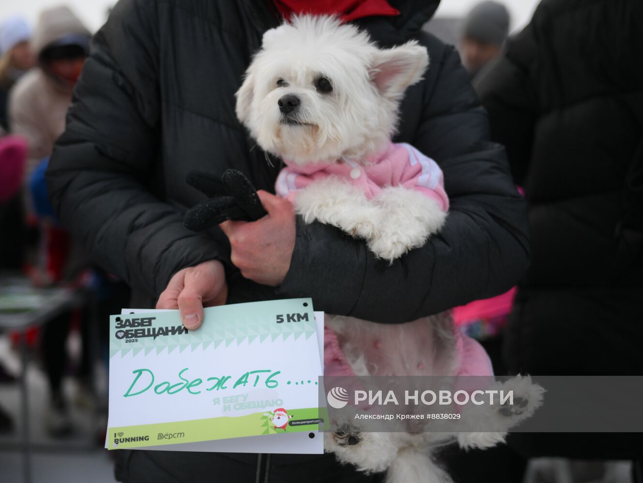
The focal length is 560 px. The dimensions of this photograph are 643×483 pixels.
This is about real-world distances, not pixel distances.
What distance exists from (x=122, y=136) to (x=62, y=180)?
17cm

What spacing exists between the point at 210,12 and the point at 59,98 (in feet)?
8.35

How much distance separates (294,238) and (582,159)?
0.98m

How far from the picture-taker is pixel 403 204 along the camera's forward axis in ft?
4.13

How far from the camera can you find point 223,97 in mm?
1259

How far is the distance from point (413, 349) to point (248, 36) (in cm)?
83

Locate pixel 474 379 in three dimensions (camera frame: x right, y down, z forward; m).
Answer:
(0.35, 0.32, 1.29)

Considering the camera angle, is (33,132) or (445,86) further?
(33,132)

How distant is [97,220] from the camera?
119cm

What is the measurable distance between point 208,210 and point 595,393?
121 cm

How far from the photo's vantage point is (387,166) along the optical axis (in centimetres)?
134

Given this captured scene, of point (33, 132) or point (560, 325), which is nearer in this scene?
point (560, 325)

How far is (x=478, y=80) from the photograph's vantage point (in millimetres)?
2016

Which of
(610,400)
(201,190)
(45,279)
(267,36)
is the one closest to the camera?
(201,190)

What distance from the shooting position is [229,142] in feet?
4.09

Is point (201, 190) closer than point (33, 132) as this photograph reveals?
Yes

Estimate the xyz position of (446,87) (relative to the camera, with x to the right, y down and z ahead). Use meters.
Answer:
(0.30, -0.37, 1.34)

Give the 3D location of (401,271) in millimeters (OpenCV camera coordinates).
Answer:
(156, 58, 1092)

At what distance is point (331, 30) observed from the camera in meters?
1.35

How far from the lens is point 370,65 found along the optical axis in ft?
4.38

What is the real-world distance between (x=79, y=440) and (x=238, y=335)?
8.87 ft

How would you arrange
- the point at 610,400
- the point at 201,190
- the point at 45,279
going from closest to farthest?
the point at 201,190 < the point at 610,400 < the point at 45,279

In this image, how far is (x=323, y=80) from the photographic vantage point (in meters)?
1.35
